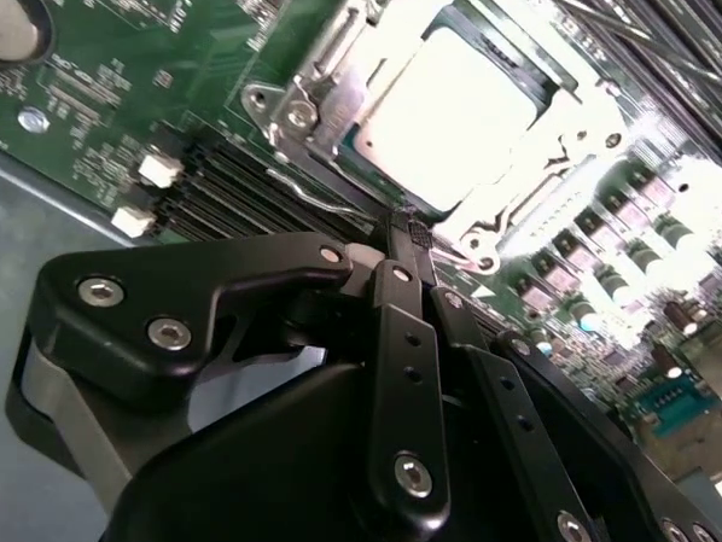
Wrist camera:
Q: please estimate depth for pixel (529, 490)
In cm, please.
A: 7.0 cm
Q: How much further from the lens than pixel (216, 260) is pixel (402, 15)? In cm, please.
A: 3.0 cm
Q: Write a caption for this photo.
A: A black robot gripper works close to the processor socket of a green motherboard.
Q: What's the spatial distance between pixel (394, 321) and the point at pixel (329, 114)? In cm, please.
A: 6.9 cm
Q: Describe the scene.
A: A black robotic gripper with jointed fingers reaches over a green computer motherboard. A brightly lit processor socket with a metal frame sits near the top, beside black memory slots with white end clips. Rows of small electronic components run along the right side.
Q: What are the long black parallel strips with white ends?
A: They are memory slots on the circuit board.
Q: Need depth of the point at pixel (329, 114) from the camera. In cm, please.
A: 13.6 cm
